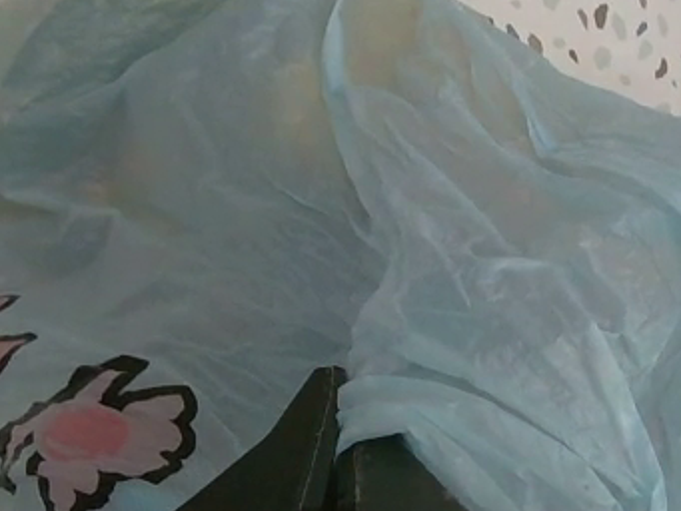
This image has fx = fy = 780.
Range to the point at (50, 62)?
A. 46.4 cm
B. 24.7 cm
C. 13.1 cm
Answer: B.
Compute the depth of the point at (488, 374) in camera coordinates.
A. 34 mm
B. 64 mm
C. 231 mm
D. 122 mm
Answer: D.
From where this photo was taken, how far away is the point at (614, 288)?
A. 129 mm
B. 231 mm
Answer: A.
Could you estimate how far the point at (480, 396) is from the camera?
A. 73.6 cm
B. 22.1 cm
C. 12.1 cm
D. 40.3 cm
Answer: C.
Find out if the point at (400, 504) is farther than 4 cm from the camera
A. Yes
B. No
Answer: A.
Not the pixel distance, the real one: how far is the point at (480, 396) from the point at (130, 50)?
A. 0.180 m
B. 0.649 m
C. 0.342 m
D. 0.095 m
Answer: A.
